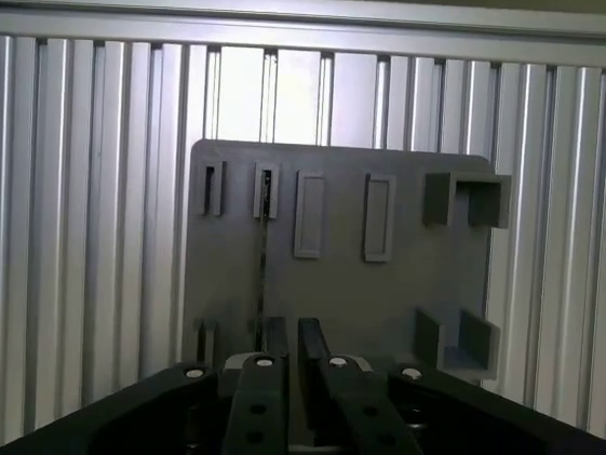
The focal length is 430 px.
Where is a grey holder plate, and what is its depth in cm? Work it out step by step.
Pixel: (379, 233)
Opposite edges: (186, 248), (486, 268)
Size in the image = √((486 - 186)² + (268 - 248)²) = 301 px
Actual size ≈ 20.9 cm
Distance = focal length × actual size / size in the image = 430 × 20.9 / 301 = 29.9 cm
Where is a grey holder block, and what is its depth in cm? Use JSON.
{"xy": [489, 189], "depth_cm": 26.7}
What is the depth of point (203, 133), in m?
0.298
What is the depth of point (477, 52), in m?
0.298
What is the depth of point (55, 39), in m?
0.293
